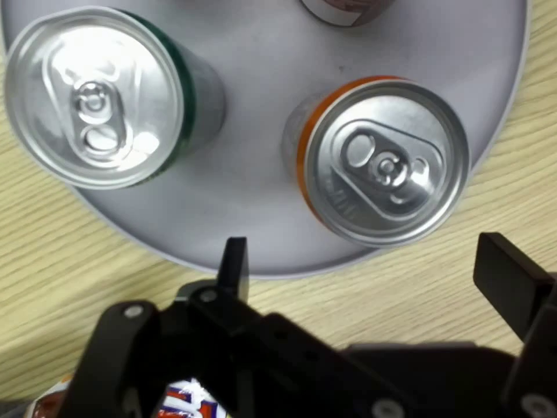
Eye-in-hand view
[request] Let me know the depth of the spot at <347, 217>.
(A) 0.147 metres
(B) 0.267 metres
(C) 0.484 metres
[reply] (A)
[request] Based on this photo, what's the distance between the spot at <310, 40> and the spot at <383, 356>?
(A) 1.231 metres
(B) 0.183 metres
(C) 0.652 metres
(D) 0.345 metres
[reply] (B)
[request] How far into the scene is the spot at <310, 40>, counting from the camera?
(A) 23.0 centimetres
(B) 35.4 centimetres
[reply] (A)
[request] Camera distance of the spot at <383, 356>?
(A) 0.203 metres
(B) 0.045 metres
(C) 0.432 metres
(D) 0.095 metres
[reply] (D)
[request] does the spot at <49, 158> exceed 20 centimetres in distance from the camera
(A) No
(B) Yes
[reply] (A)
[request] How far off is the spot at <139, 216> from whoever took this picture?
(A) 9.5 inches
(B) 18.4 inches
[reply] (A)
